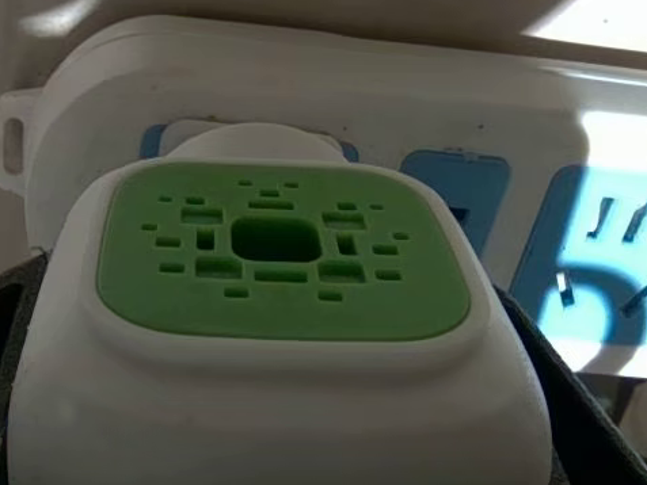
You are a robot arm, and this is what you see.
Seen from the camera, point 303,409 lies at a depth of 76 millimetres.
In this image, the depth of point 75,138 is roughly 138 millimetres.
Measured from the camera, point 338,374 is 78 millimetres away.
Along the camera's viewing axis, point 498,110 is 151 millimetres out.
